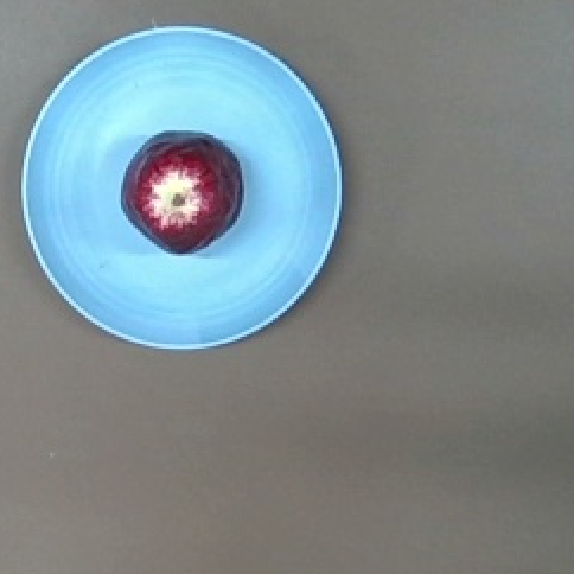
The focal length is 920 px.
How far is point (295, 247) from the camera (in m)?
0.584
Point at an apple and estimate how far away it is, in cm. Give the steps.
Position in the image: (183, 183)
Edges: (141, 231), (224, 147)
Size in pixels = √((224 - 141)² + (231 - 147)²) = 118 px
Physical size ≈ 6.9 cm
Depth = focal length × physical size / size in pixels = 920 × 6.9 / 118 = 53.8 cm
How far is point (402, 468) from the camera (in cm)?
62.6
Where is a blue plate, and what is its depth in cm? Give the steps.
Position in the image: (157, 81)
Edges: (182, 27), (182, 347)
Size in pixels = 347 - 27 = 320 px
Physical size ≈ 20.0 cm
Depth = focal length × physical size / size in pixels = 920 × 20.0 / 320 = 57.5 cm
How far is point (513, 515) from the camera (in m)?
0.627
